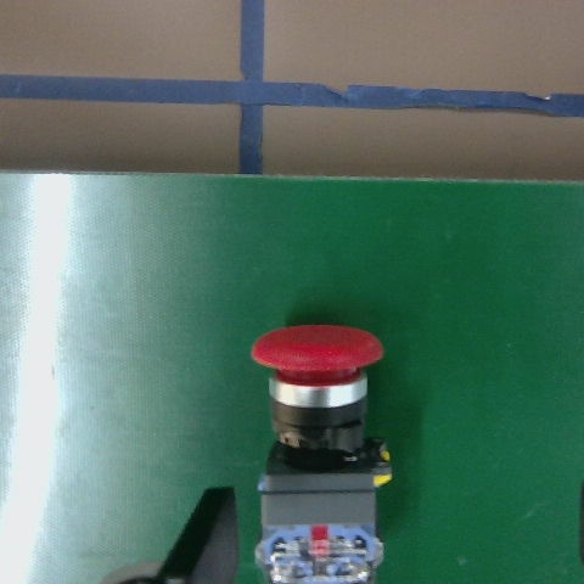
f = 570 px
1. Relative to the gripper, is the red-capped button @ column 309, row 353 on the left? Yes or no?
Yes
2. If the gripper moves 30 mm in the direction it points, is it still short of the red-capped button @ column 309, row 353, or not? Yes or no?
No
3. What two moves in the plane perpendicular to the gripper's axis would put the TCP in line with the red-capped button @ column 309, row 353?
Left: 28 mm, up: 38 mm
